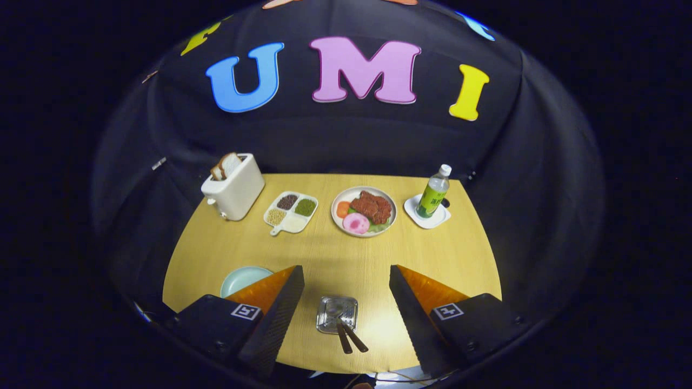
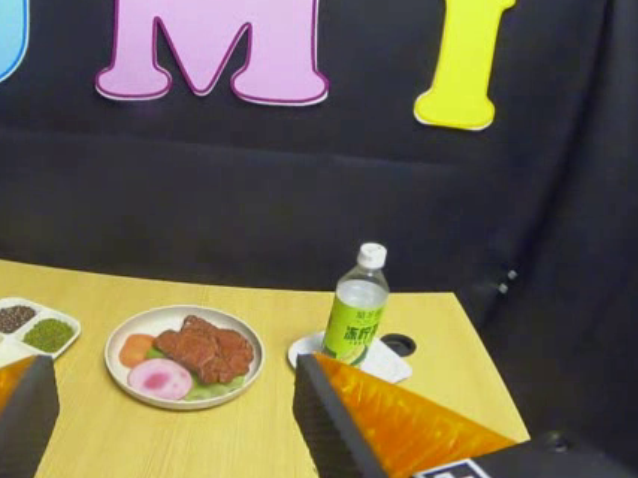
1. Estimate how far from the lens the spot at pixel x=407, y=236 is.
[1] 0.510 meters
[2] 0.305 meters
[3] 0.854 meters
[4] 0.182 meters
3
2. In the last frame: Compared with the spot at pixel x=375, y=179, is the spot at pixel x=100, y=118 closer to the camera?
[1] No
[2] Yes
2
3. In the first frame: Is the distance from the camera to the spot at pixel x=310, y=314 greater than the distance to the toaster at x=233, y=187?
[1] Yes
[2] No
2
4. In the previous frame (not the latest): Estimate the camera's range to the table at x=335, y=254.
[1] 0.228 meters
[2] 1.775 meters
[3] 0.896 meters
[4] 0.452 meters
4
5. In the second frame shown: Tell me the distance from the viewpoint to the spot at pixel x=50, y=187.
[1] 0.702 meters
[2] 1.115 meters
1
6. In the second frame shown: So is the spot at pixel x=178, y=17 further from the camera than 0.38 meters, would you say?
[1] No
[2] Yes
2
